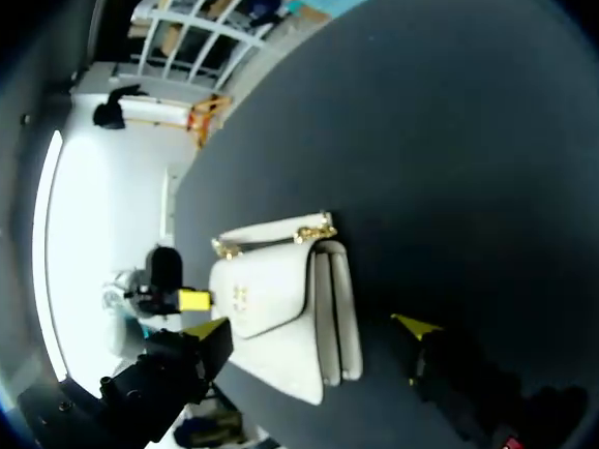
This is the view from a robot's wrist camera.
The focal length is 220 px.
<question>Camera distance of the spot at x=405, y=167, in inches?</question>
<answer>Around 5.9 inches.</answer>
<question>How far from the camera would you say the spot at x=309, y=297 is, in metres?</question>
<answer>Around 0.146 metres.</answer>
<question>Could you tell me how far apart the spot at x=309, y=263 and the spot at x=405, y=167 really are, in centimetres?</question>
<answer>Around 10.2 centimetres.</answer>
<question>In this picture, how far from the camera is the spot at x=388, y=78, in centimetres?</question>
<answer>Around 15.9 centimetres.</answer>
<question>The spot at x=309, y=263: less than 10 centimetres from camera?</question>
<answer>No.</answer>
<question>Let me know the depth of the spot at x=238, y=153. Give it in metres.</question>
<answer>Around 0.372 metres.</answer>
